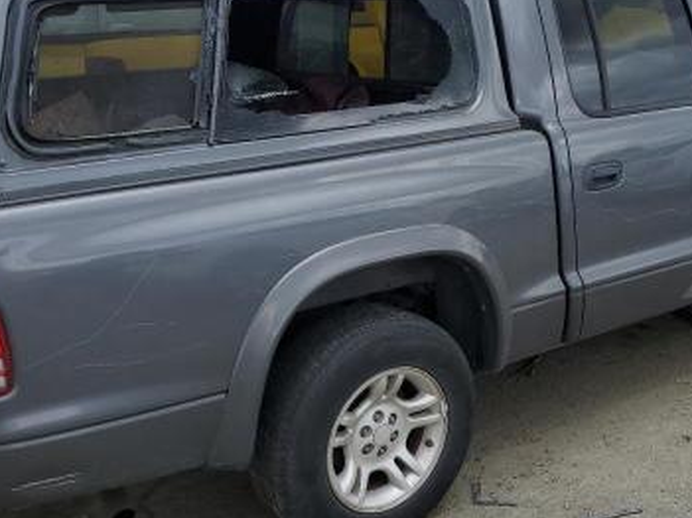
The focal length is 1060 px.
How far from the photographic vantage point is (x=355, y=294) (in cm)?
320

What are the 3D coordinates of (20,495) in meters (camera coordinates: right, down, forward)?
(-0.82, 0.60, 2.70)

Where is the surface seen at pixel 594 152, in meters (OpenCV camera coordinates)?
(0.86, -0.37, 3.65)

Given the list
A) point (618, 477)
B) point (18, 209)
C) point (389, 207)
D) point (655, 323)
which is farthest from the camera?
point (655, 323)

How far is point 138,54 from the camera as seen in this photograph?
281 cm

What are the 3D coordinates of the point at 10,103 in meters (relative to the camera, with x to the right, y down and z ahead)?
(-0.81, -0.38, 2.62)

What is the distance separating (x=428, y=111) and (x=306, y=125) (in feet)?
1.60

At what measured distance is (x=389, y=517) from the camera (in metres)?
3.34

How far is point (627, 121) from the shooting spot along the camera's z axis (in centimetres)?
380

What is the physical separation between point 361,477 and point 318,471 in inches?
8.8

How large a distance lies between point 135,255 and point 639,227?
77.9 inches

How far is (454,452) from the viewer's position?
11.3 ft

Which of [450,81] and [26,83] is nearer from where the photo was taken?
[26,83]

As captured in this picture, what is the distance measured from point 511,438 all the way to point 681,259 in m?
0.96

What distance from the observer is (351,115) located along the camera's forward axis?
10.6 feet

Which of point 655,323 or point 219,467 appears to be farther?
point 655,323

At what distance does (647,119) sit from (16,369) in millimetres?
2418

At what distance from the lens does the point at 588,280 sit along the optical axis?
372 cm

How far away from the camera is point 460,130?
11.1 feet

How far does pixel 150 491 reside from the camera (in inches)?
152

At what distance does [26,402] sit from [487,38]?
1.87 metres

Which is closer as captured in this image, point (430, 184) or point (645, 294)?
point (430, 184)

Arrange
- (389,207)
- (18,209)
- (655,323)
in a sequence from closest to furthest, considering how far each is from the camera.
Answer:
(18,209)
(389,207)
(655,323)
